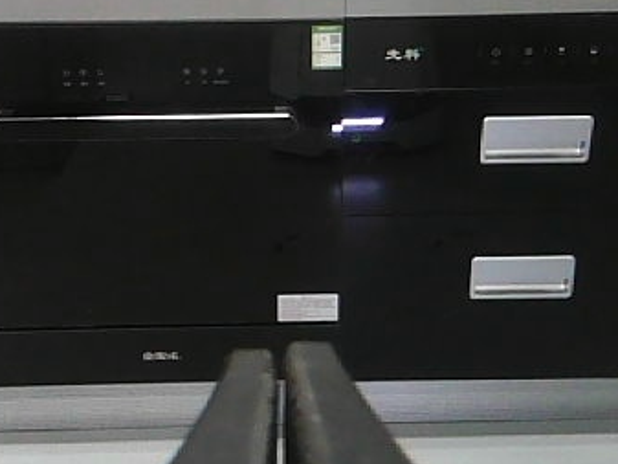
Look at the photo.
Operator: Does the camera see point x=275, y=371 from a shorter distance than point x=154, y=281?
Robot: yes
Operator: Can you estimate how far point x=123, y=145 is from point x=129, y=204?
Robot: 0.10 meters
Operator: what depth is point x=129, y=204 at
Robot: 1.37 meters
